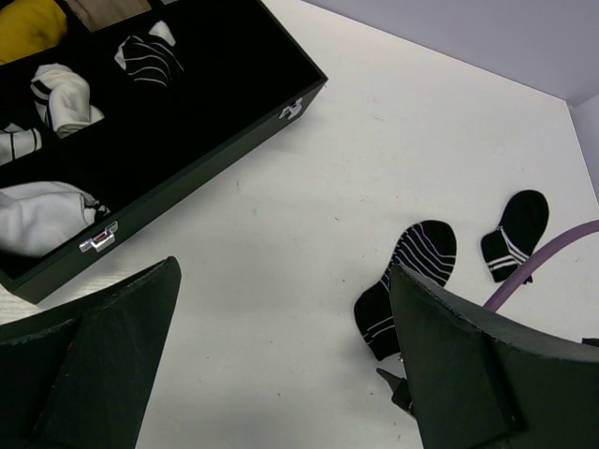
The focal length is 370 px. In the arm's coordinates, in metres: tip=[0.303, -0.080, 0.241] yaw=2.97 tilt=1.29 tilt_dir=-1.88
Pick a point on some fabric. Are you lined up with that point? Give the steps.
Fabric: pixel (61, 93)
Spot straight below the gripper: (190, 326)
Offset right in the image ≈ -0.140 m
Offset up in the image ≈ 0.184 m
Image right, in the arm's axes = (cos(yaw), sin(yaw)) = (cos(2.97), sin(2.97)) = (-0.985, 0.171)
Image up, in the arm's axes = (-sin(yaw), cos(yaw)) = (-0.171, -0.985)
Move = offset right × image right + offset up × image up = -0.140 × (-0.985, 0.171) + 0.184 × (-0.171, -0.985) = (0.106, -0.205) m
Goal = tip + move = (0.303, -0.080) + (0.106, -0.205) = (0.409, -0.285) m
Length of the move = √(0.106² + (-0.205)²) = 0.231 m
Lined up (within 0.02 m)? 0.231 ≥ 0.02, so no
